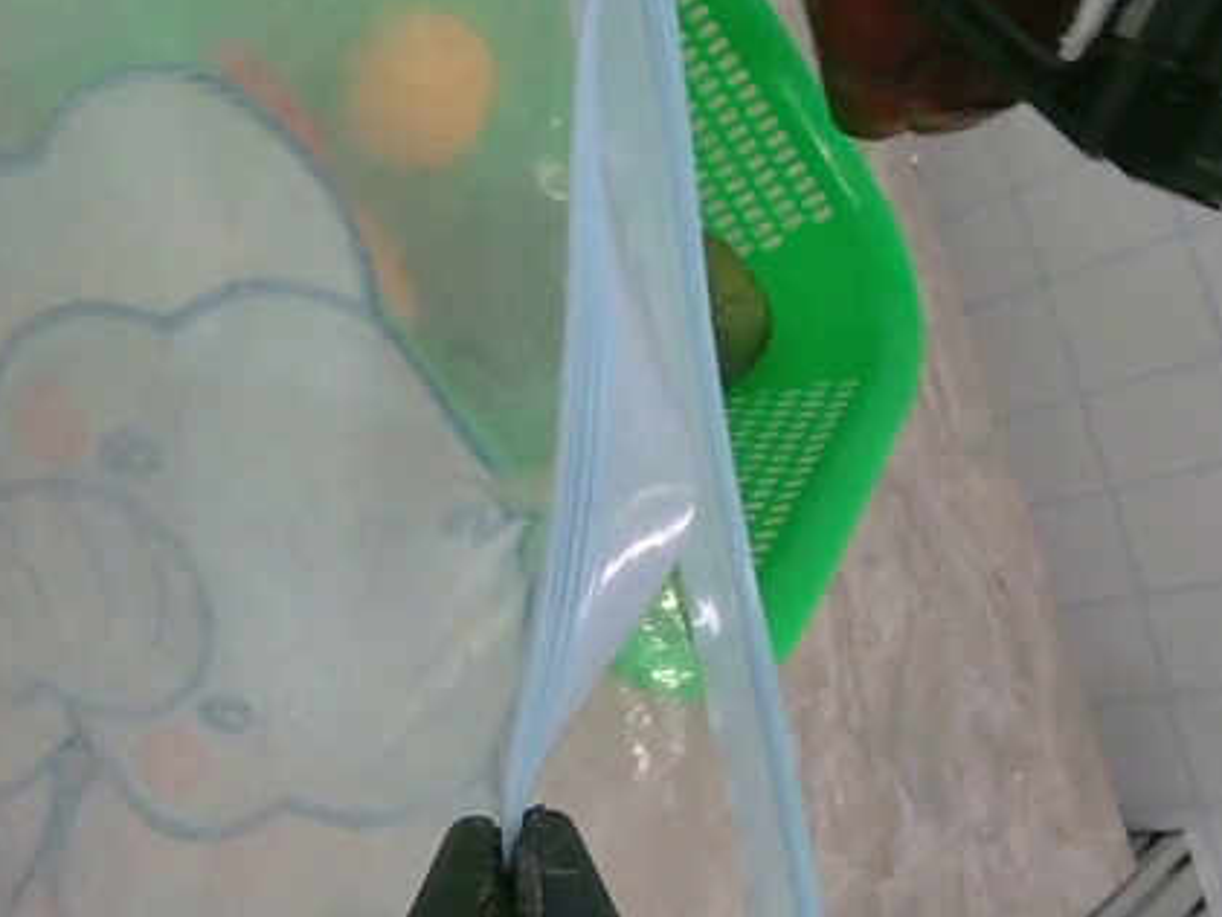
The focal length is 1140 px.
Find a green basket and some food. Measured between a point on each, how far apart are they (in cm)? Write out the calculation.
Green basket: pixel (793, 195), depth ≈ 46.3 cm
Food: pixel (741, 311), depth ≈ 45.0 cm
Difference in the image plane ≈ 5.5 cm
Depth difference = 46.3 - 45.0 = 1.3 cm
Distance = √(difference in the image plane² + depth difference²) = √(5.5² + 1.3²) = 5.7 cm
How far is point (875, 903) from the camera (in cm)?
49.9
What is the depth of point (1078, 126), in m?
0.24
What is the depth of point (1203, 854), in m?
0.71
